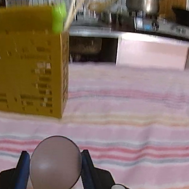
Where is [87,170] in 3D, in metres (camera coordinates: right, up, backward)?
(-0.003, -0.043, -0.098)

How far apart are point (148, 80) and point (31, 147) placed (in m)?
0.302

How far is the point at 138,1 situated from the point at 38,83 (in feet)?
3.620

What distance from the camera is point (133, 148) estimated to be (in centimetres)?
22.8

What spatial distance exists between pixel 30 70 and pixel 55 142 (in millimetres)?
153

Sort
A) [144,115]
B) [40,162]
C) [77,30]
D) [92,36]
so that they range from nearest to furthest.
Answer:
[40,162] < [144,115] < [77,30] < [92,36]

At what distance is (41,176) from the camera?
10.4 cm

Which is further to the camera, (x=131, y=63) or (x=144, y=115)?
(x=131, y=63)

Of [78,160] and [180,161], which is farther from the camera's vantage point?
[180,161]

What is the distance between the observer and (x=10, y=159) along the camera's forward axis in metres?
0.189

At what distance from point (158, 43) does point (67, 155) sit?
3.733ft

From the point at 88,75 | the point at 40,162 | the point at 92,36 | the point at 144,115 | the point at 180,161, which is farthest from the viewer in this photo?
the point at 92,36

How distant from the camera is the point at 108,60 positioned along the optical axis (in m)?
1.135

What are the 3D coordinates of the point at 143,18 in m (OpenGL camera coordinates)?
(0.328, 0.473, -1.064)

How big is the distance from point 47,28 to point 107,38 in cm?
84.3

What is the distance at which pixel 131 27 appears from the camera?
111.6 centimetres

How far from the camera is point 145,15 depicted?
112.5 cm

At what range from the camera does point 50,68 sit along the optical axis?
0.238m

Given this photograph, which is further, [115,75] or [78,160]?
[115,75]

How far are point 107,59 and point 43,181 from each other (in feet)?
3.533

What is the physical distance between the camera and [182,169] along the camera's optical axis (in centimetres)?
20.0

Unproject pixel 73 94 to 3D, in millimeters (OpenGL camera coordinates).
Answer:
(-39, 0, -337)

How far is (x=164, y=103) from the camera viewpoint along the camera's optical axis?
0.334 metres
